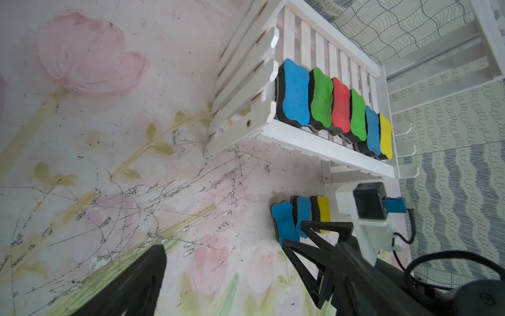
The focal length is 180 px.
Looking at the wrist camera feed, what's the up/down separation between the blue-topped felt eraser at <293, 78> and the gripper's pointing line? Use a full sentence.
In the end effector frame, the vertical misalignment between the approach axis and the blue-topped felt eraser at <293, 78> is 6.9 cm up.

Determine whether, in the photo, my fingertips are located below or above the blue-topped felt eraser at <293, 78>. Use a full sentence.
In the photo, the fingertips are below the blue-topped felt eraser at <293, 78>.

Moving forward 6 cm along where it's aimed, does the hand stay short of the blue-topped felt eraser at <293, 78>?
Yep

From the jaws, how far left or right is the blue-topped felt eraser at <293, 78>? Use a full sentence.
Centering the tool tip on the blue-topped felt eraser at <293, 78> calls for a sideways translation of 4.9 cm to the right.

